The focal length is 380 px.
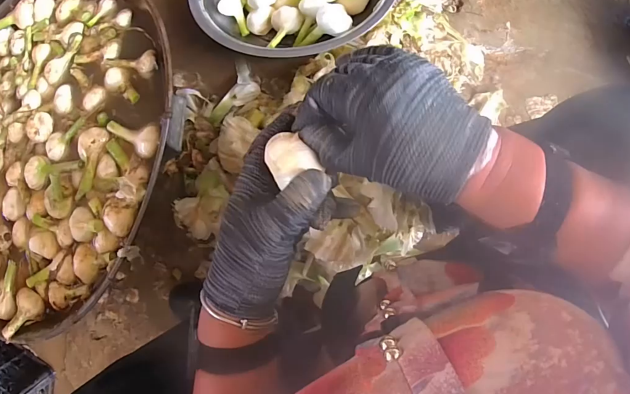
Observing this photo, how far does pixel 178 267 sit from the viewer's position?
66.8 cm

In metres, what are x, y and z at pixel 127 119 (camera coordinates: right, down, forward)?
(-0.284, -0.125, 0.518)

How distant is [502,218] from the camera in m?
0.22

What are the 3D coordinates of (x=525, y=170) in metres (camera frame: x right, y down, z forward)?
(0.133, -0.021, 0.216)

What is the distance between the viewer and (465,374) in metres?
0.17

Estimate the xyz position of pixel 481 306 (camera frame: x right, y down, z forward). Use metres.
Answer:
(0.099, 0.064, 0.203)

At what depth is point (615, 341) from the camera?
171mm

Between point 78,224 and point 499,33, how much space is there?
83.8cm

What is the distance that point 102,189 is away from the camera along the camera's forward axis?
0.51 meters

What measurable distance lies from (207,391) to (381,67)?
0.885 ft

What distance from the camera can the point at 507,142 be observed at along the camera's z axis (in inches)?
8.88

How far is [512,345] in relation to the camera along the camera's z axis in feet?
0.56

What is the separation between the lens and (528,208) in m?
0.21

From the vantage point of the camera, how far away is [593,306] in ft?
0.68
